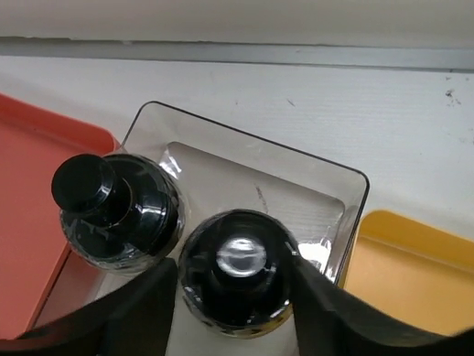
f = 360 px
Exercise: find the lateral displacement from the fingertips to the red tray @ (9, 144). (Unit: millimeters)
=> Should be 195 millimeters to the left.
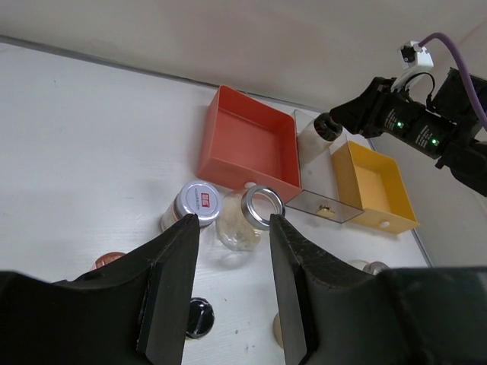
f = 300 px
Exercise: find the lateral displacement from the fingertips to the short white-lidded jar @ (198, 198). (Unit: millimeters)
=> Should be 55 millimeters to the left.
